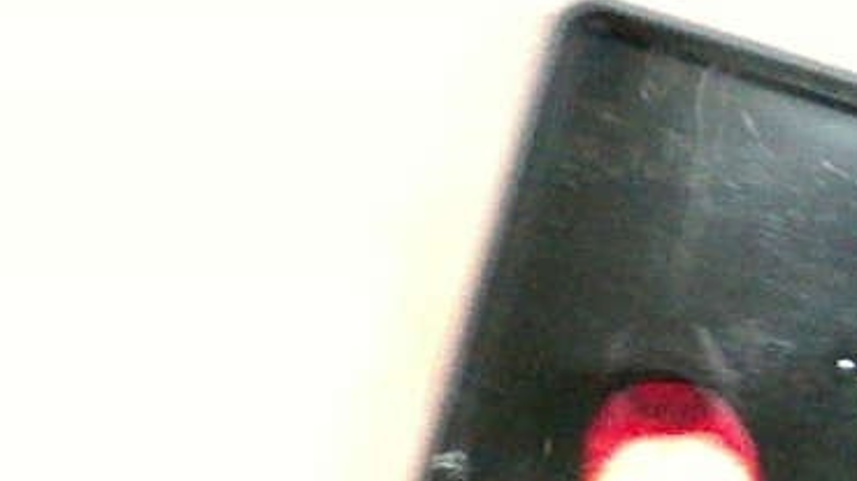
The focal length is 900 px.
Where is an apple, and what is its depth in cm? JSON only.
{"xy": [672, 470], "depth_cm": 33.8}
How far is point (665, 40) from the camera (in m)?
0.327
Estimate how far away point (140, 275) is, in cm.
42.1
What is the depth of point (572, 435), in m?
0.412
